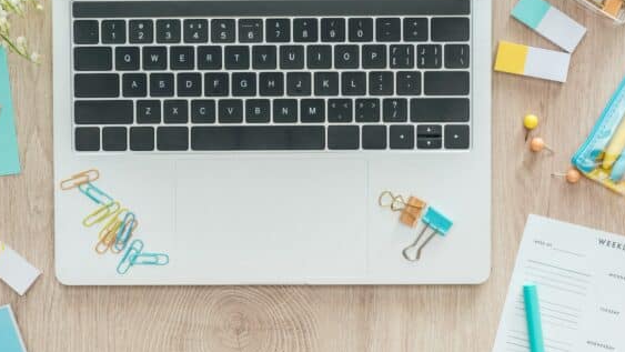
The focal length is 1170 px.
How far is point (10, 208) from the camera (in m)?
0.85
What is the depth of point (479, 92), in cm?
82.0
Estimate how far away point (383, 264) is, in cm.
82.8
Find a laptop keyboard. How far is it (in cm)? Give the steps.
Position in the image: (272, 76)
Edges: (76, 76), (469, 76)
Span in the image = 469 - 76 = 393 px
Actual span ≈ 27.5 cm
Depth = focal length × actual span / span in the image = 1170 × 27.5 / 393 = 81.9 cm
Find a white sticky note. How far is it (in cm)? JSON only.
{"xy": [3, 261], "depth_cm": 84.5}
